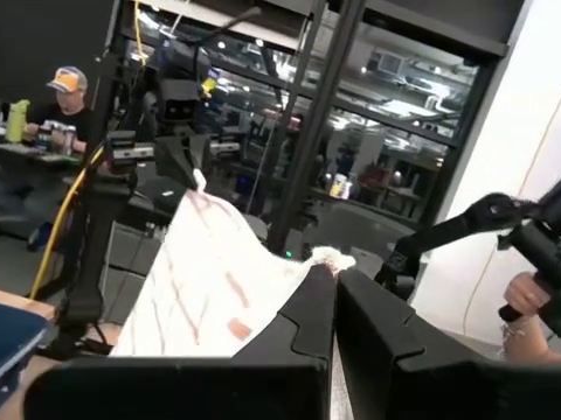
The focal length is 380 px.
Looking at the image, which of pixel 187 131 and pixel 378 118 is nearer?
pixel 187 131

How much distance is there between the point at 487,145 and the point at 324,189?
1466 mm

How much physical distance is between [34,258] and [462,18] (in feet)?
12.25

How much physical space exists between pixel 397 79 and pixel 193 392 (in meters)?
3.80

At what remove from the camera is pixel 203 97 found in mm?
542

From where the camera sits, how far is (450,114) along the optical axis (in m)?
3.35

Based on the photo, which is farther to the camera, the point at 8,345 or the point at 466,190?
the point at 466,190

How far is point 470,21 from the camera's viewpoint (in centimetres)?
309.8

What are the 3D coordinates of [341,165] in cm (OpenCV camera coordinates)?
(59.8, -43.7, 367.8)

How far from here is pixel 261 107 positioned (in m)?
3.43

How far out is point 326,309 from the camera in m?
0.07

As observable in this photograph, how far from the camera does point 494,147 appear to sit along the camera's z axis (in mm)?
2932

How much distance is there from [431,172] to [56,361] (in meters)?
3.32

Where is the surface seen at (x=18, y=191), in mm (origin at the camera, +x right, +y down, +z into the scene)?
(-1826, -126, 2657)

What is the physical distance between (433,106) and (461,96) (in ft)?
0.81

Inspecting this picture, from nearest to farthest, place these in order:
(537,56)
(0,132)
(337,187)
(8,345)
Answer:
(8,345), (0,132), (537,56), (337,187)

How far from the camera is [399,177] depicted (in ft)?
11.62

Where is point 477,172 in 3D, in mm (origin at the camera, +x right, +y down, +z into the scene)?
(1578, -304, 2982)

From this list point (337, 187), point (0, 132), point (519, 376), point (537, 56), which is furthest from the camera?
point (337, 187)

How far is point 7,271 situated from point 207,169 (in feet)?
7.84

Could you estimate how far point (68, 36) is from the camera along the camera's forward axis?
9.976 ft

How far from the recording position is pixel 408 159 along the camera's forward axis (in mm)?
3506

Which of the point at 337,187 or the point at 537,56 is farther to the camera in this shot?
the point at 337,187
